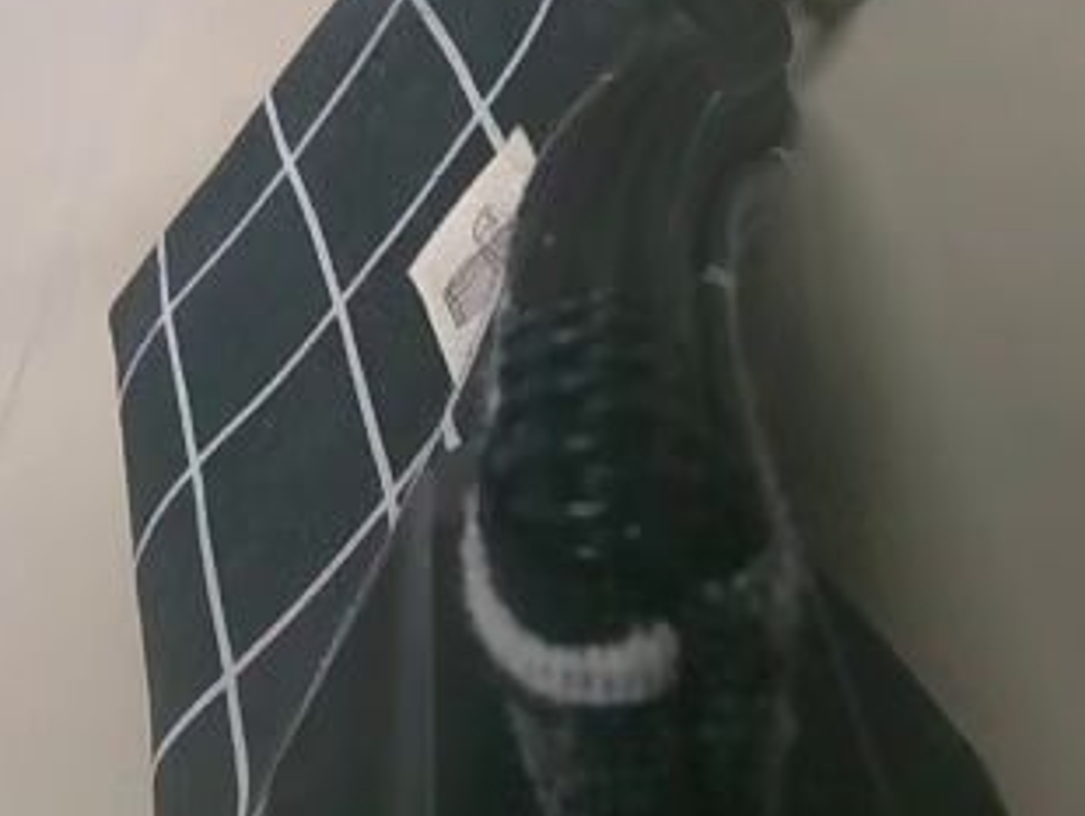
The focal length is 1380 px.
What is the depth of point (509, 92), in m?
0.161
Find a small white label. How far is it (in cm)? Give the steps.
Pixel: (456, 274)
Edge pixels: (435, 328), (519, 132)
Size in the image = √((519 − 435)² + (328 − 132)²) = 213 px
Physical size ≈ 2.4 cm
Depth = focal length × physical size / size in the image = 1380 × 2.4 / 213 = 15.5 cm
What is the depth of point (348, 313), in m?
0.179
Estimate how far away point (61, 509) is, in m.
0.256
